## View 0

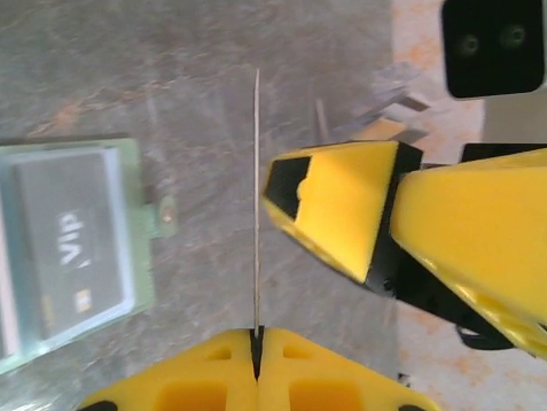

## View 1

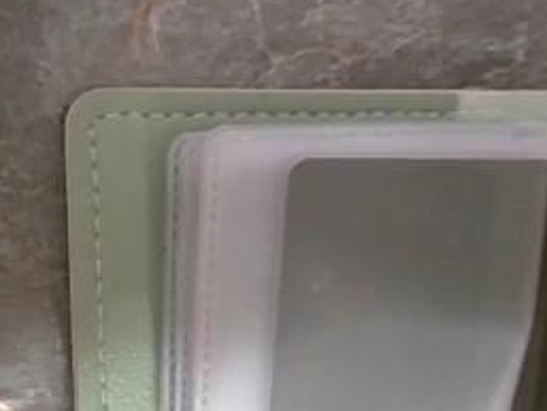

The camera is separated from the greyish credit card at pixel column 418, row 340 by 14.0 cm.
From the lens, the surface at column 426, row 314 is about 14.0 cm away.
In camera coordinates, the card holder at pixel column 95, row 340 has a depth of 11.7 cm.
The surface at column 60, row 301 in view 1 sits 11.4 cm from the camera.
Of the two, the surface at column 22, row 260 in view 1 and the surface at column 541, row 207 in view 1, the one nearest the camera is the surface at column 22, row 260 in view 1.
